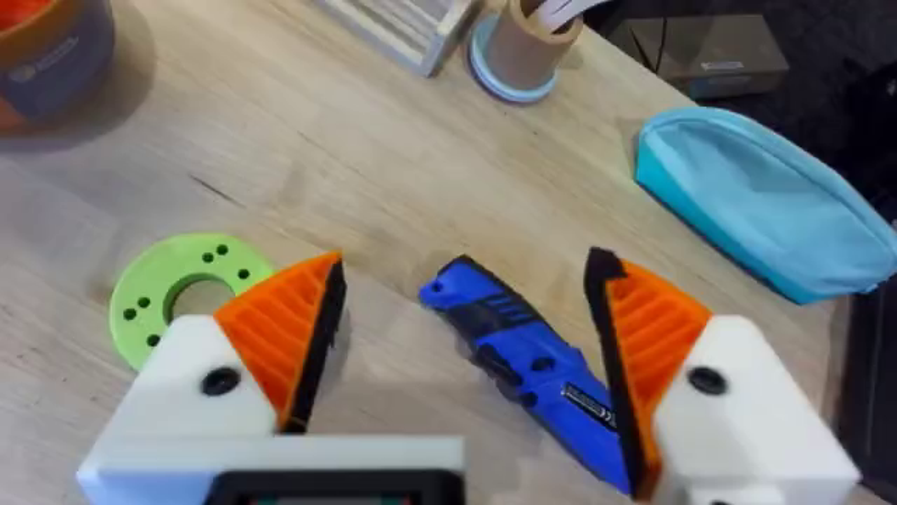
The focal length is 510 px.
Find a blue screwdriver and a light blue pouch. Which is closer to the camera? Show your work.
Blue screwdriver: pixel (526, 357), depth ≈ 32.2 cm
Light blue pouch: pixel (765, 197), depth ≈ 40.8 cm
Comparison: 32.2 < 40.8
Answer: blue screwdriver
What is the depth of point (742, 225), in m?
0.421
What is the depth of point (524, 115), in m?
0.425
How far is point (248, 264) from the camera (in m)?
0.302
